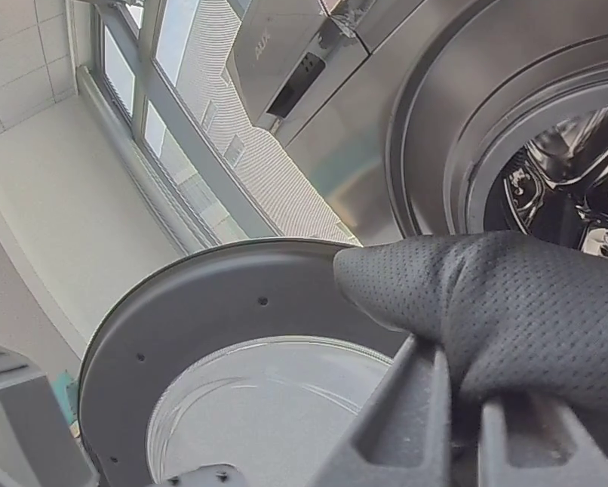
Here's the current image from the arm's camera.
From where the camera stands, is the spot at pixel (382, 168) or the spot at pixel (171, 192) closer? spot at pixel (382, 168)
How far back from the lens is the spot at pixel (245, 93) (inches)? Digits only. 16.2
what is distance between the spot at pixel (319, 4) and the spot at pixel (178, 63)
Answer in inches. Digits only. 99.3
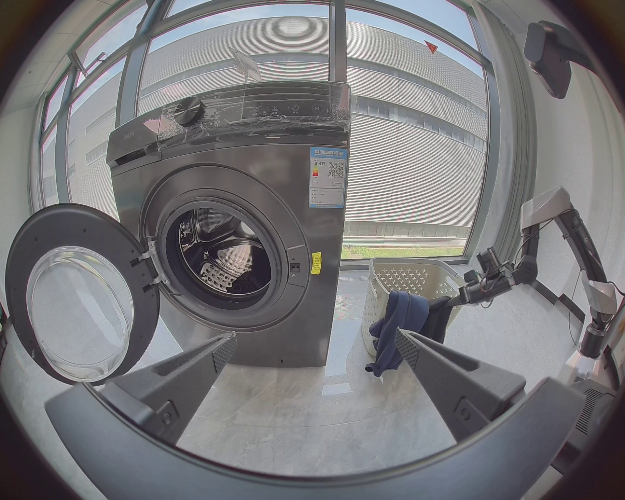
From where the camera stands, is the spot at pixel (454, 230) or the clothes at (404, 318) closer? clothes at (404, 318)
How far back from the lens is the spot at pixel (160, 199) (inches)? Digits only. 11.5
what is distance between the spot at pixel (454, 230) and the clothes at (404, 318)
Answer in inches. Digits only. 55.9
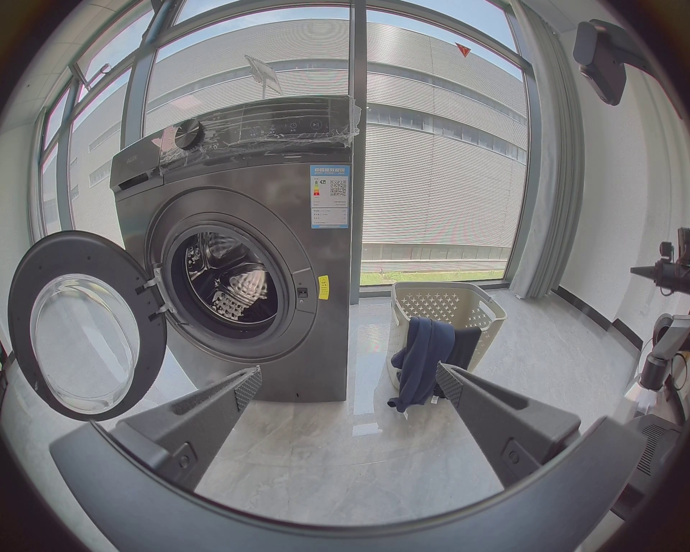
From where the camera stands, is the spot at pixel (482, 130) or the washer at (288, 216) closer? washer at (288, 216)
How far back from the lens is the spot at pixel (429, 214) (inches)? Digits only. 44.5
what is distance between the washer at (288, 216) and the spot at pixel (429, 214)
Answer in inches. Digits only. 42.9
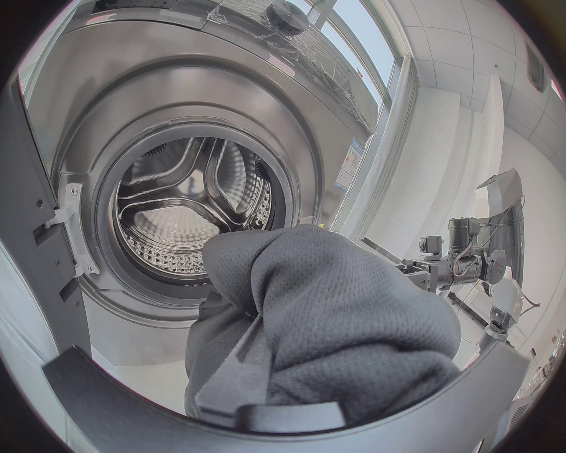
From where the camera stands, is the steel drum at (182, 212) or the spot at pixel (378, 243) closer? steel drum at (182, 212)
How far back from the lens is the spot at pixel (175, 204) (inches)? Digits only. 16.3
what is distance between the steel drum at (182, 212) and the spot at pixel (175, 204)
Answer in inches. Digits only. 1.4
